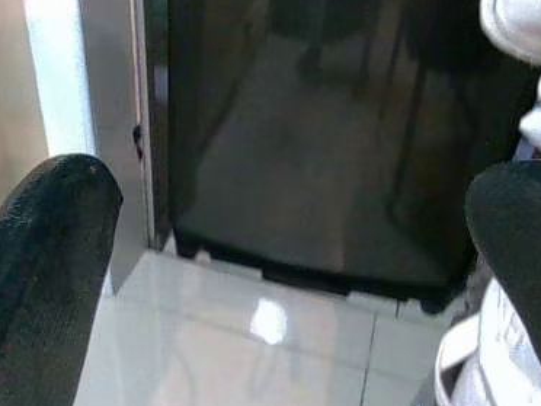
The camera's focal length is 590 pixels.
Pixel (181, 333) lies at roughly 0.988 m from the camera.
Between pixel (114, 79) and pixel (441, 367), the one that lies farther from the camera is pixel (114, 79).
The scene depth at pixel (166, 310) is 1.020 m.
In this image, the depth of pixel (266, 313) is roughly 1.023 m.
